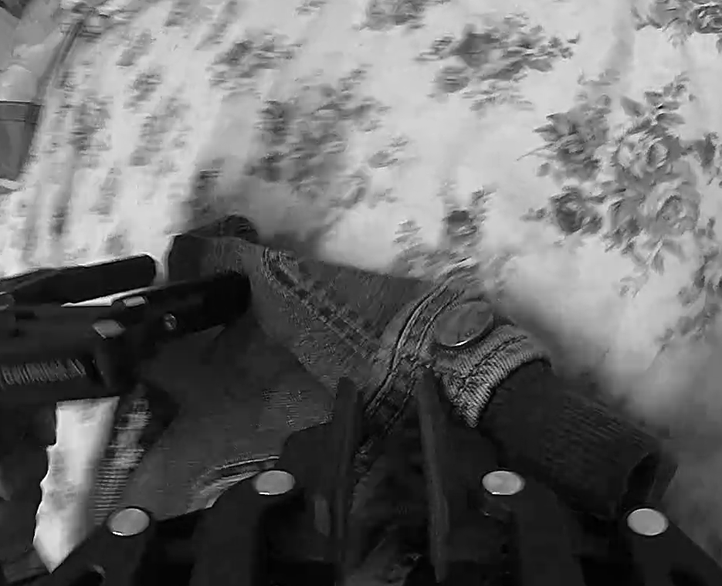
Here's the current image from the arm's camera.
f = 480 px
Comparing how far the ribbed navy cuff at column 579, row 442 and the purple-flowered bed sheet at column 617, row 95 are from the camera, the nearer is the ribbed navy cuff.
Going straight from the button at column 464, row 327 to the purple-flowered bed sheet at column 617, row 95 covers 11.6 cm.
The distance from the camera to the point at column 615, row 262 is 14.5 cm.
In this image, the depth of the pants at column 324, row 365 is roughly 14.7 cm.
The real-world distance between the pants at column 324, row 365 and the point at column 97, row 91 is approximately 45.5 cm.
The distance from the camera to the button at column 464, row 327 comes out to 12.4 cm.
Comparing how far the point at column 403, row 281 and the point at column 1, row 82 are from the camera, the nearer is the point at column 403, row 281.
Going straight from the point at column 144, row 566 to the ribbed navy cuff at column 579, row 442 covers 9.2 cm.
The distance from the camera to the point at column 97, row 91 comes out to 42.1 cm.
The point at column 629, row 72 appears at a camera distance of 15.2 cm.
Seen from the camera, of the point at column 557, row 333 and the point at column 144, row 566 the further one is the point at column 557, row 333.
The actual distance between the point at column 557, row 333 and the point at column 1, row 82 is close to 79.2 cm.
